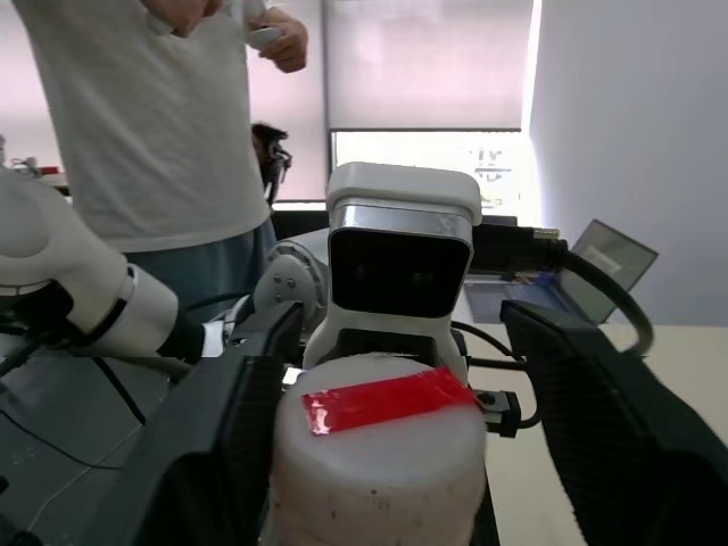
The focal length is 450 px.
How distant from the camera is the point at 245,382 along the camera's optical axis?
0.07 meters

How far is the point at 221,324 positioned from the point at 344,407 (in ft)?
0.99

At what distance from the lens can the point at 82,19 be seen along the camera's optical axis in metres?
0.66

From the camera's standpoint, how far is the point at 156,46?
731 millimetres

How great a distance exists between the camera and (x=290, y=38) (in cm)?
92.3

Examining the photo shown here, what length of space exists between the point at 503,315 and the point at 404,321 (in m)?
0.05

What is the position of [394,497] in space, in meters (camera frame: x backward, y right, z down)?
(-0.073, 0.006, 0.037)

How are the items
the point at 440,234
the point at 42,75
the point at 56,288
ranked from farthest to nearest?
1. the point at 42,75
2. the point at 56,288
3. the point at 440,234

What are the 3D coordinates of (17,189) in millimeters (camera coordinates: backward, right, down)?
(-237, -182, -45)

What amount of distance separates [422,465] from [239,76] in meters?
0.97

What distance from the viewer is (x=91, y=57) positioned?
0.69 m

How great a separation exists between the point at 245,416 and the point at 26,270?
9.20 inches

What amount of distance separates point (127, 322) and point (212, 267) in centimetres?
61.3

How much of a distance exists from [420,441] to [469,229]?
7.0 centimetres

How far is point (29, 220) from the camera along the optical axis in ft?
0.78

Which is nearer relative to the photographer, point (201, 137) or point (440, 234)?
point (440, 234)

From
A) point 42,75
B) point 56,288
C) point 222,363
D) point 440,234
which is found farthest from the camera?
point 42,75

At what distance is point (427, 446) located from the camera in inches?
3.14

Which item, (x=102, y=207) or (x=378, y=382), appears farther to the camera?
(x=102, y=207)

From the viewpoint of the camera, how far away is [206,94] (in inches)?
33.07

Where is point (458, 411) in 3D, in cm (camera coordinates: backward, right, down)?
(-8.7, 1.9, 2.7)

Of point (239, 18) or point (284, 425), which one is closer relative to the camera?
point (284, 425)

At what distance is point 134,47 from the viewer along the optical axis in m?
0.71
